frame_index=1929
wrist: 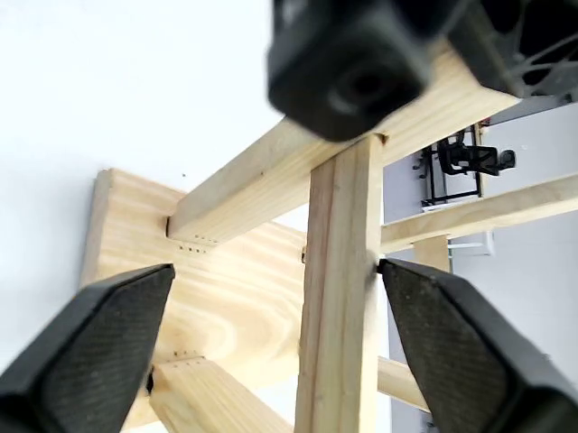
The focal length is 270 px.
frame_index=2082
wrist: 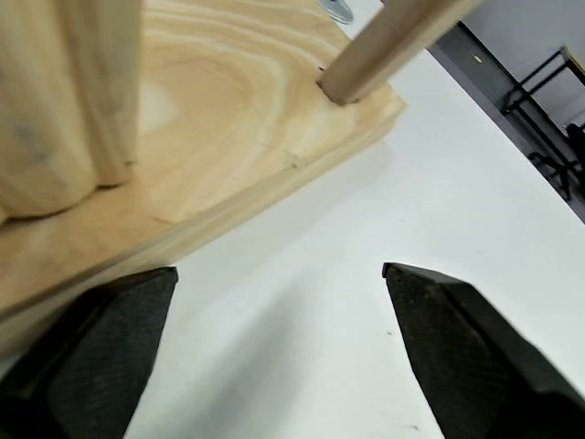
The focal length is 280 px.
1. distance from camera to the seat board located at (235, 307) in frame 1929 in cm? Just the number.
20.7
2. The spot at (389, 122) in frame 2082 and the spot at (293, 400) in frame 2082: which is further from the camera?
spot at (389, 122) in frame 2082
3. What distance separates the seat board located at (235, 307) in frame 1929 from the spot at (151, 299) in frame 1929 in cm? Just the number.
12.5
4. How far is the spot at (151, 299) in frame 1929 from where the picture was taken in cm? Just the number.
8.6
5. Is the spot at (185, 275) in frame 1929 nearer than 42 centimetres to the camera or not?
yep
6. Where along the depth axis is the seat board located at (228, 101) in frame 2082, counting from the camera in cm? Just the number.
11.6
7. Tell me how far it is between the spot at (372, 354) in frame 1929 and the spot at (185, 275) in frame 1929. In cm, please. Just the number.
13.0
